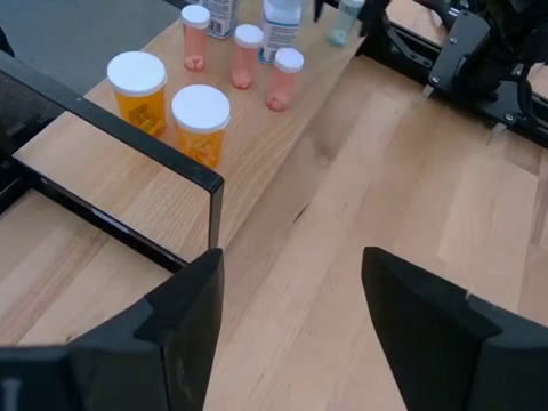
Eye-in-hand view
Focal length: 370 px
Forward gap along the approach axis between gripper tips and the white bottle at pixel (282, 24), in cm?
32.4 centimeters more.
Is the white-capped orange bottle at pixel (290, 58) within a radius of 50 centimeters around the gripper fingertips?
Yep.
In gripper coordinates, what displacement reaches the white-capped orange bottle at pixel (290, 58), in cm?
The gripper should go 1.1 centimeters to the right, 6.1 centimeters up and 27.3 centimeters forward.
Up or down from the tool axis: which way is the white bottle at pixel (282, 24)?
To aim directly at the white bottle at pixel (282, 24), the end effector must shift, in its own frame, up.
